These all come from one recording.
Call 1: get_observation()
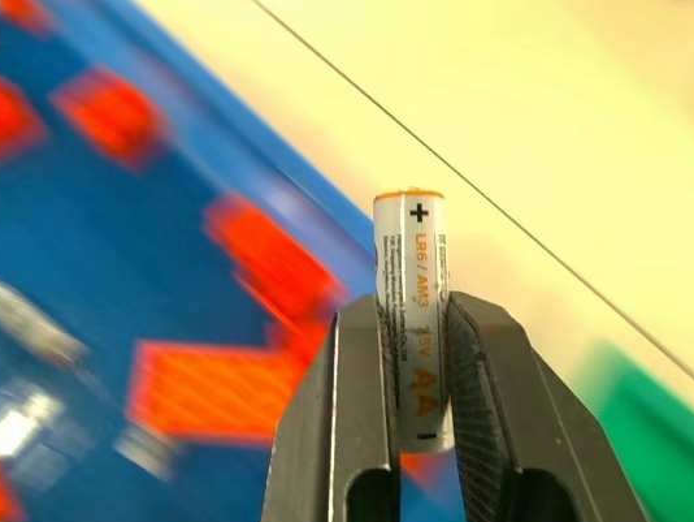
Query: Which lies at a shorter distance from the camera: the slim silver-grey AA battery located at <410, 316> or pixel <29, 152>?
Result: the slim silver-grey AA battery located at <410, 316>
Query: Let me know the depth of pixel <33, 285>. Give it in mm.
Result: 212 millimeters
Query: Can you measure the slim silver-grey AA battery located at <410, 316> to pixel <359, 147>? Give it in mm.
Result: 196 millimeters
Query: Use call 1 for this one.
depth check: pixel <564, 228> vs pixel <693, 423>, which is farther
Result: pixel <564, 228>
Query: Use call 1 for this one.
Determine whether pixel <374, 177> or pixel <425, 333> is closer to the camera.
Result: pixel <425, 333>
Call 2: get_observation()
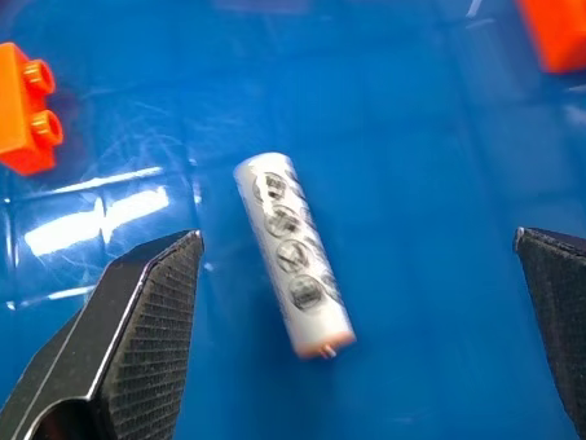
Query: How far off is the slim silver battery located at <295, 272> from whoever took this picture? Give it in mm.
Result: 119 millimeters
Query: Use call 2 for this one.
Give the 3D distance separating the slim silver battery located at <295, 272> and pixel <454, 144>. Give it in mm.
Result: 57 millimeters
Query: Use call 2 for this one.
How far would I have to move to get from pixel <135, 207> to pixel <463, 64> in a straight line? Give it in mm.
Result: 100 millimeters
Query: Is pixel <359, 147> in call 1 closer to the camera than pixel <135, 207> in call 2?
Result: nope
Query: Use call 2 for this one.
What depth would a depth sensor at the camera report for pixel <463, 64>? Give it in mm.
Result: 145 millimeters
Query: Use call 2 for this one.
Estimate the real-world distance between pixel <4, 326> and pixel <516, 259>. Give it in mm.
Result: 132 millimeters
